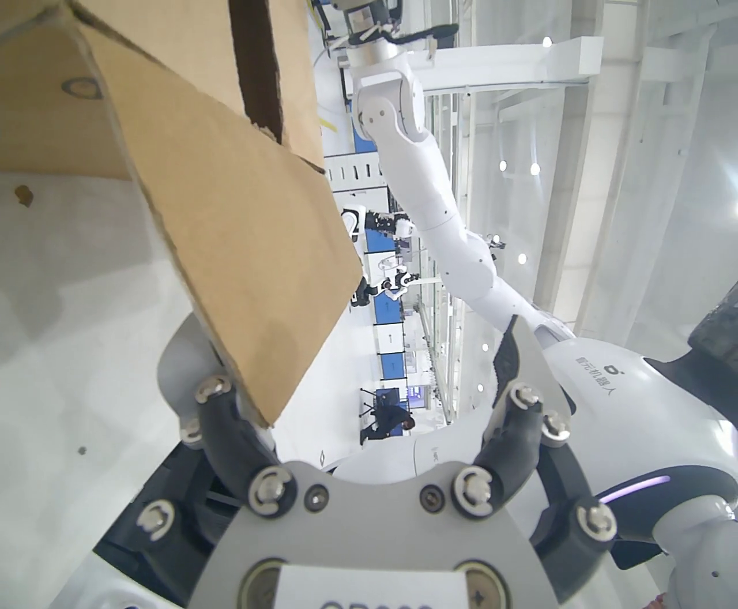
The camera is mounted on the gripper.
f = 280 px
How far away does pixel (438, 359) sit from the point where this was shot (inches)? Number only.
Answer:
295
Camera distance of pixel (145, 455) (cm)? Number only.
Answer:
24
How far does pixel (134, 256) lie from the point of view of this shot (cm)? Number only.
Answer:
24
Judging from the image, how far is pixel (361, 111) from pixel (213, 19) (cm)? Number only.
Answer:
30
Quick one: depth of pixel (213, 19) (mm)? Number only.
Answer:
124
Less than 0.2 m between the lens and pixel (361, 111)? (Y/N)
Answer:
N
